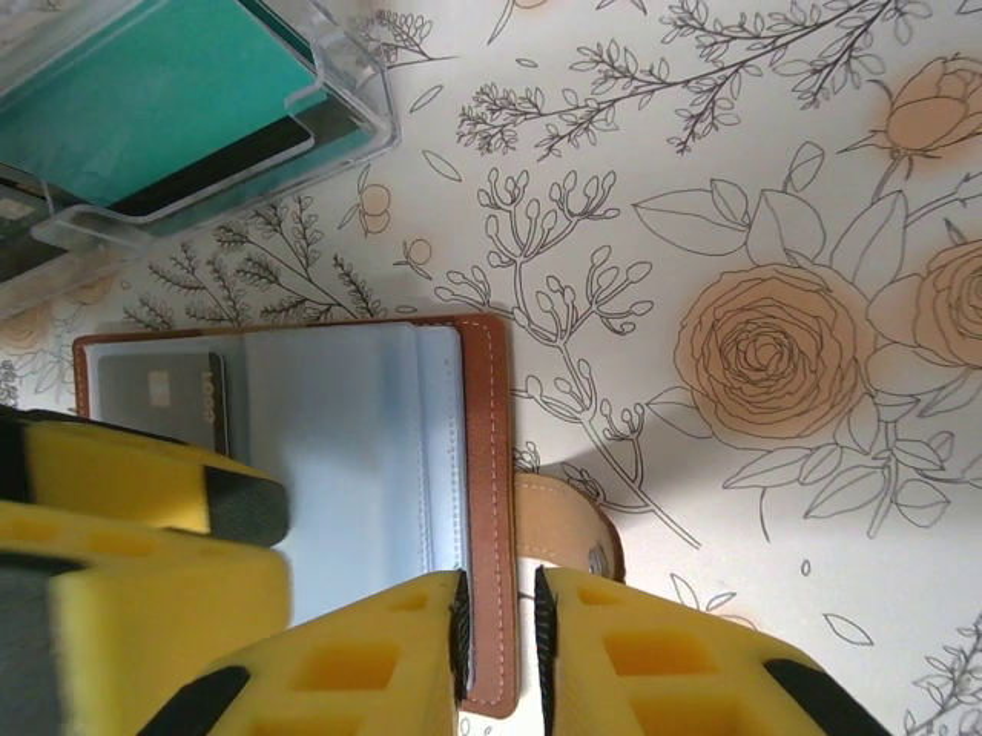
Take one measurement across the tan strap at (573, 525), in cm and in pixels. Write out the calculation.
Real span ≈ 2.6 cm
Endpoints: (516, 512), (618, 537)
Apparent span = sqrt((618 - 516)^2 + (537 - 512)^2) = 105 px
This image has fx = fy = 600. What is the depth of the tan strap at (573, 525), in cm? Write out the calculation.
Depth = focal length * real span / apparent span = 600 * 2.6 / 105 = 14.9 cm
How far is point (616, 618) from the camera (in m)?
0.073
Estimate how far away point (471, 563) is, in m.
0.156
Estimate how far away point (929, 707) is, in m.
0.122
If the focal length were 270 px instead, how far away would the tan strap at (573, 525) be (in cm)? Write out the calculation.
Depth = focal length * real span / apparent span = 270 * 2.6 / 105 = 6.7 cm
